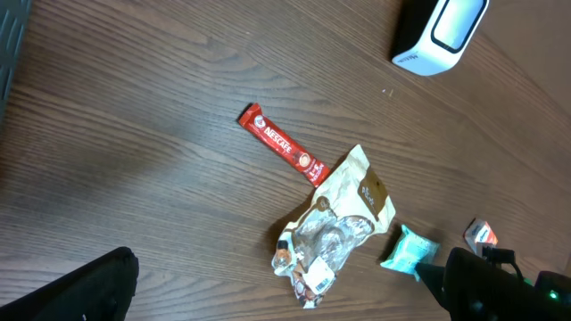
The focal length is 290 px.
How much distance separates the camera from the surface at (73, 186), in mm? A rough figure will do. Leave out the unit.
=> 298
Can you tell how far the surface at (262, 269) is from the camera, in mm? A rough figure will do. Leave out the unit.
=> 409
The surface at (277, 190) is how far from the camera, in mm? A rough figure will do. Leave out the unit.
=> 403
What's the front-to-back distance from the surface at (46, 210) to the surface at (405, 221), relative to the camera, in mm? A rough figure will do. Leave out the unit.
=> 234
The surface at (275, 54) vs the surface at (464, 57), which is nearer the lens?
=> surface at (275, 54)
